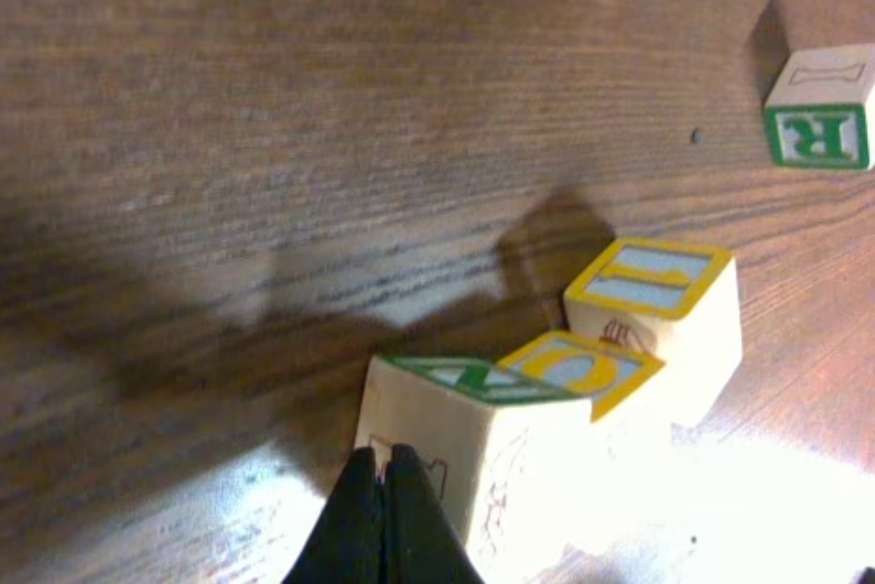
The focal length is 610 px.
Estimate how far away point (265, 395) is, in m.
0.100
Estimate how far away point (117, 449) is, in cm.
8.6
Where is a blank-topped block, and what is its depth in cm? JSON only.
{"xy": [834, 94], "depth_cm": 20.1}
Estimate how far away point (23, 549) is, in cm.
8.0
